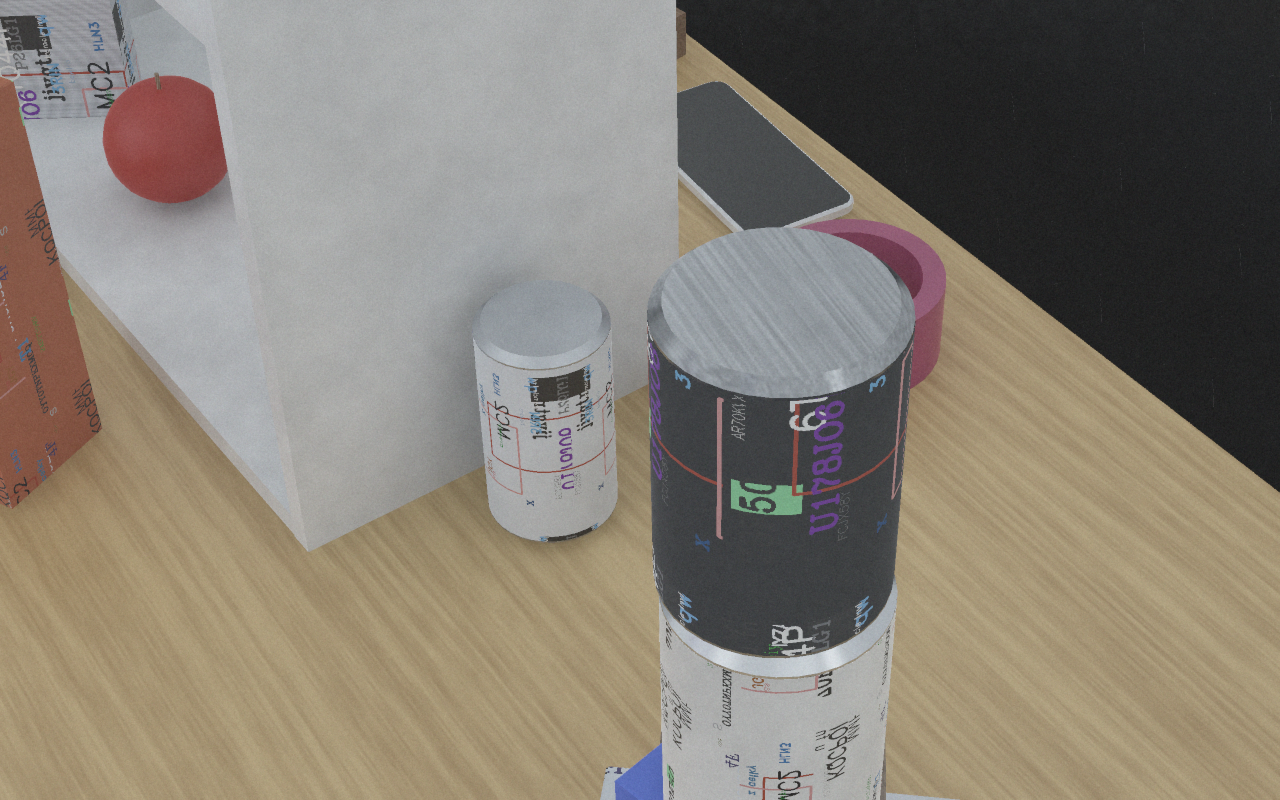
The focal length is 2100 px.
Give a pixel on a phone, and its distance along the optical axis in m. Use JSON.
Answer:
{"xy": [749, 165], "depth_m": 1.285}

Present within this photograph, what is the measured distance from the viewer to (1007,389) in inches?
44.75

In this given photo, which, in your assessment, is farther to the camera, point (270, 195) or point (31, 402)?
point (31, 402)

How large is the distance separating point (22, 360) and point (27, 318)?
2.2 cm

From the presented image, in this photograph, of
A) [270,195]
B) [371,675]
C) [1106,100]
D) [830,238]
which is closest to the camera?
[830,238]

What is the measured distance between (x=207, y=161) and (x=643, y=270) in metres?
0.294

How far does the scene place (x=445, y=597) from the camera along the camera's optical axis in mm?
1030

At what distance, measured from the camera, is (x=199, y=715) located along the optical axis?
3.203 feet

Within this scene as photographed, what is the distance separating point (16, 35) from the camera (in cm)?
128.9

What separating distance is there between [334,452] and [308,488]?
2.2 centimetres

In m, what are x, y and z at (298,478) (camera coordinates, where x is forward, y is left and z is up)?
(1.023, 0.166, -0.038)

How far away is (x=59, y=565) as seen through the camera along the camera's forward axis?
3.450ft

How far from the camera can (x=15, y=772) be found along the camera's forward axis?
953mm

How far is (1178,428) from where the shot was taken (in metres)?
1.110

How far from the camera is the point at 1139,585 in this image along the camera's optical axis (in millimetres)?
1026

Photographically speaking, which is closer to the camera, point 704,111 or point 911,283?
point 911,283

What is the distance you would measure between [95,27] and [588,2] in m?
0.445

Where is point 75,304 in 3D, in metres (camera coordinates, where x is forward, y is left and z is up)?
(1.210, 0.325, 0.055)
